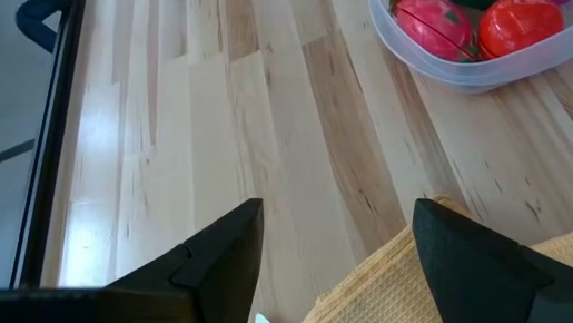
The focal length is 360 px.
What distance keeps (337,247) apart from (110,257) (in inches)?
8.96

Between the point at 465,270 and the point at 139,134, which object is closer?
the point at 465,270

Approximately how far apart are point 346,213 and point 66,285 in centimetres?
28.9

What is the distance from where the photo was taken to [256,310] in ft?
0.93

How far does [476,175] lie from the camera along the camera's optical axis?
0.26 meters

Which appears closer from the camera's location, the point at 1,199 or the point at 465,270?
the point at 465,270

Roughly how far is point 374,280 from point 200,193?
0.637ft

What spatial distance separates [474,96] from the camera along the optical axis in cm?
27.8

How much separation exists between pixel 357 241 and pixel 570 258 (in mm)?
134

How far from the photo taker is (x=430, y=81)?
29.9cm

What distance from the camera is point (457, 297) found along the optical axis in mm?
80

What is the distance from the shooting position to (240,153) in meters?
0.35

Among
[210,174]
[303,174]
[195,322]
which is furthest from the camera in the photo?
[210,174]

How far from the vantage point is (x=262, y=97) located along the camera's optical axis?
36.7cm

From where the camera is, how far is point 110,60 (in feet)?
1.64

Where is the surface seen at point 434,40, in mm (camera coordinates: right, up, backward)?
(114, 93, -267)

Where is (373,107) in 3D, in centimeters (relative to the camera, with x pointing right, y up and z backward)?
(7.6, 4.7, -31.1)

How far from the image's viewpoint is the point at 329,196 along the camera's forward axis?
0.30 metres

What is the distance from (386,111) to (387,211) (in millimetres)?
88

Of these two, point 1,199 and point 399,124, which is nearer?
point 399,124

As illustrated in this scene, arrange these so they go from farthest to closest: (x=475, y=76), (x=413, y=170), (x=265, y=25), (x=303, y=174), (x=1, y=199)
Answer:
(x=1, y=199)
(x=265, y=25)
(x=303, y=174)
(x=413, y=170)
(x=475, y=76)

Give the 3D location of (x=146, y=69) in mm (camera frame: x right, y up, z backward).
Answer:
(-175, 115, -461)

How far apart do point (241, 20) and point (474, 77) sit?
0.918 feet
